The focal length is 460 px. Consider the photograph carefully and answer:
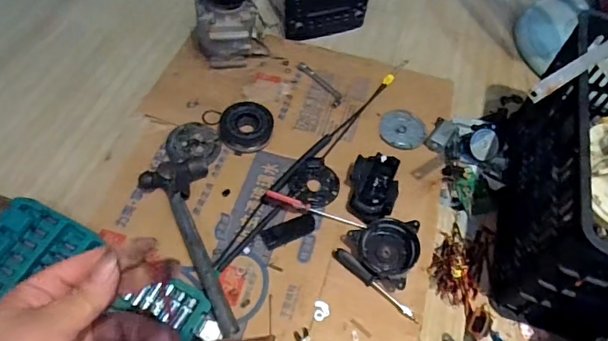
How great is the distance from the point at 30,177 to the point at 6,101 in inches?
10.53

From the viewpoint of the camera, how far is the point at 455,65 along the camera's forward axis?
1150mm

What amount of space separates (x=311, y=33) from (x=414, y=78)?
273 millimetres

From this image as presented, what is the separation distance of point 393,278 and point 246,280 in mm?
244

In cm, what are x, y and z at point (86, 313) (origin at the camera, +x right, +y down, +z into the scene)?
(-12.1, 8.0, 25.7)

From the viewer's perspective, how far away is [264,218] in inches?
33.27

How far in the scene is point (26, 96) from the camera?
1026mm

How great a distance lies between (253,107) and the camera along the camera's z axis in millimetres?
935

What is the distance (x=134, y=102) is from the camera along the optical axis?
0.99 m

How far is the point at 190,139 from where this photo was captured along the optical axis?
0.92m

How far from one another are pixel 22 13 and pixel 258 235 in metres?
0.88

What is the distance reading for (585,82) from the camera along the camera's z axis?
0.70 metres

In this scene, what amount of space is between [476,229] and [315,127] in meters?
0.38

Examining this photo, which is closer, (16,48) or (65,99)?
(65,99)

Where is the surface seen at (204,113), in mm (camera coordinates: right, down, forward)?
(-212, -121, 983)

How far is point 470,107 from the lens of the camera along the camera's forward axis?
1.08 metres

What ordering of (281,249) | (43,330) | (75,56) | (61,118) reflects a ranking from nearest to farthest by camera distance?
1. (43,330)
2. (281,249)
3. (61,118)
4. (75,56)

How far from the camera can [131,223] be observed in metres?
0.82

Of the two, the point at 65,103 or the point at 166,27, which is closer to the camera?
the point at 65,103

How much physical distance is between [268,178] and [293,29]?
16.59 inches

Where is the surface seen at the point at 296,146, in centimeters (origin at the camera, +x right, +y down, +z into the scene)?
(-1.5, -5.0, 95.0)

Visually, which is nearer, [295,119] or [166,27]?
[295,119]

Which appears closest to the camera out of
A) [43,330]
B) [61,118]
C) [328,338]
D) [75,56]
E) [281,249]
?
[43,330]
